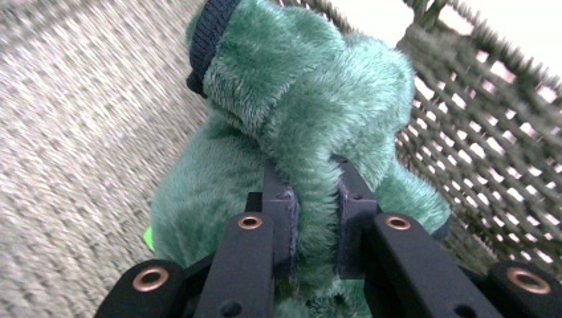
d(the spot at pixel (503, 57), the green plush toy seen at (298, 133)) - 8 cm
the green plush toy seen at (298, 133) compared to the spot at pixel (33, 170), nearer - the green plush toy seen at (298, 133)
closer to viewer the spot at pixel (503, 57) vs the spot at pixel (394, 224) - the spot at pixel (394, 224)
